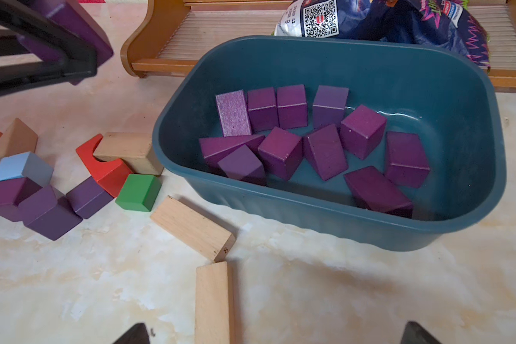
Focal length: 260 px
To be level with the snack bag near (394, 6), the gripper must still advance 22.0 cm.
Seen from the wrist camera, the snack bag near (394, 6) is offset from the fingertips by 10.9 cm to the right.
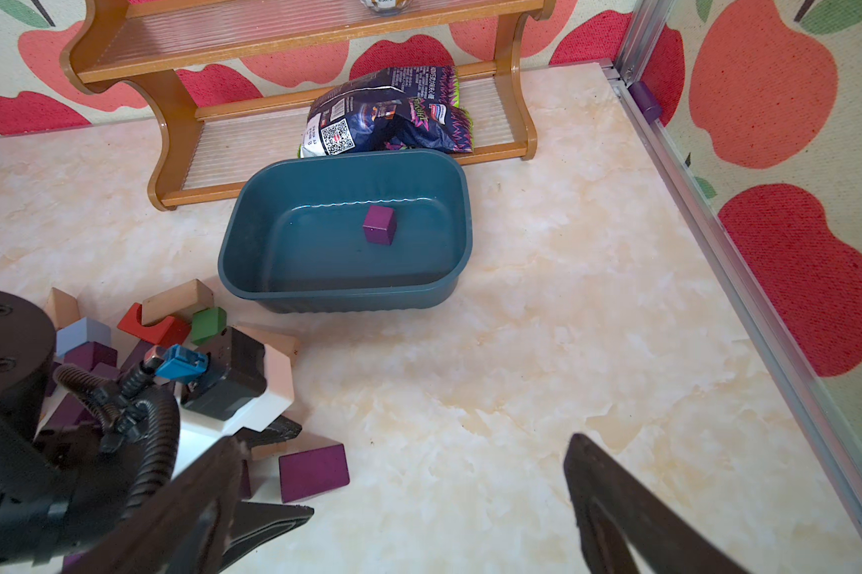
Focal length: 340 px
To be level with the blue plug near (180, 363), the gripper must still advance 7.8 cm.
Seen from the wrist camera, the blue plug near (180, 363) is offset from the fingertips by 12.1 cm to the left.
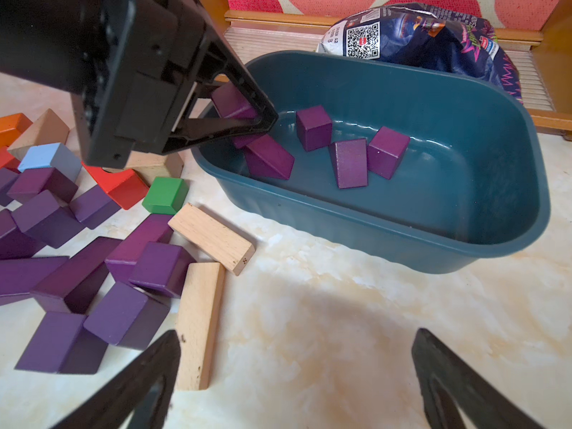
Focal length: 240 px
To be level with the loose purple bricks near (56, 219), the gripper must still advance 11.3 cm.
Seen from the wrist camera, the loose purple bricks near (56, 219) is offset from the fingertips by 20.3 cm to the left.
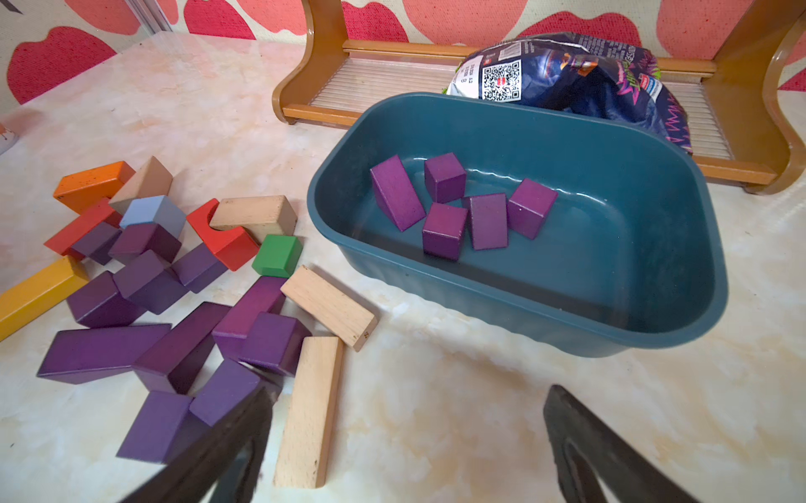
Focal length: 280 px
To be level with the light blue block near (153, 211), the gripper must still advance 17.2 cm.
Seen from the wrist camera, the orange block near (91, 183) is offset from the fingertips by 31.6 cm to the left.
